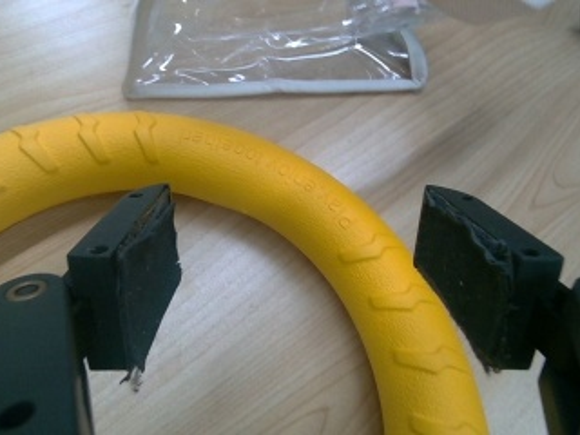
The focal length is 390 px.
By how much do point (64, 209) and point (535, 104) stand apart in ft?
1.078

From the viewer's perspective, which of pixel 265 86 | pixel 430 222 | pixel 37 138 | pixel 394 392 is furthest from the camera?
pixel 265 86

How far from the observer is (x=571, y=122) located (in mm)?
297

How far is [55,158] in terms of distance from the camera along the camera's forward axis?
0.183 metres

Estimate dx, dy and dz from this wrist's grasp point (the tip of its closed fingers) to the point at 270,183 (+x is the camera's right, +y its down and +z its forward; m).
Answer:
(-0.009, -0.012, 0.085)

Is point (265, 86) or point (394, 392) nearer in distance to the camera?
point (394, 392)

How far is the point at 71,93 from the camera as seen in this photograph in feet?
0.785

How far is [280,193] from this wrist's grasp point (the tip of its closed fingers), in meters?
0.085

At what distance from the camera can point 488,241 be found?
8.3cm

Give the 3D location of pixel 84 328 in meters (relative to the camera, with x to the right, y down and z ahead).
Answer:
(-0.039, 0.021, 0.072)

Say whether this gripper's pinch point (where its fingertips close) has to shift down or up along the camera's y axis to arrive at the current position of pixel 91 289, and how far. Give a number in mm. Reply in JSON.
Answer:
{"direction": "down", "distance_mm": 18}

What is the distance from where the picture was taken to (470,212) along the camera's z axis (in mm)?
92

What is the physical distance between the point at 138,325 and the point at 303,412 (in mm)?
126

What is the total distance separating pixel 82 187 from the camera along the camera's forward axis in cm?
19.4

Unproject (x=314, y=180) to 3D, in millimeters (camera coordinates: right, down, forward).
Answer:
(12, -18, 194)

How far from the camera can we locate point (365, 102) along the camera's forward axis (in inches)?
10.77

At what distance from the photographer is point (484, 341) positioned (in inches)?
3.24

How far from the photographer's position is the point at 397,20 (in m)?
0.306

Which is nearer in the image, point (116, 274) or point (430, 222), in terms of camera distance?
point (116, 274)

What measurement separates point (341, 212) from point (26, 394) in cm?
15.2

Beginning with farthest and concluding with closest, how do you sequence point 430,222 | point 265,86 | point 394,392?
point 265,86
point 394,392
point 430,222

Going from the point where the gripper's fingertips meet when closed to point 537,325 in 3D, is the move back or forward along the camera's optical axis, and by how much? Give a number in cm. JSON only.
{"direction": "back", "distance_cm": 3.1}

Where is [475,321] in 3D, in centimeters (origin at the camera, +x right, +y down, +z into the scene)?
(4.0, 2.2, 8.5)

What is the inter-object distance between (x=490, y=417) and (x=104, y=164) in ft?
0.739

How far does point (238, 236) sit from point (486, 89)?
221 millimetres

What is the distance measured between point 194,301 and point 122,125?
9.5 centimetres

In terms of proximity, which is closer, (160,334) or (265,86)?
(160,334)
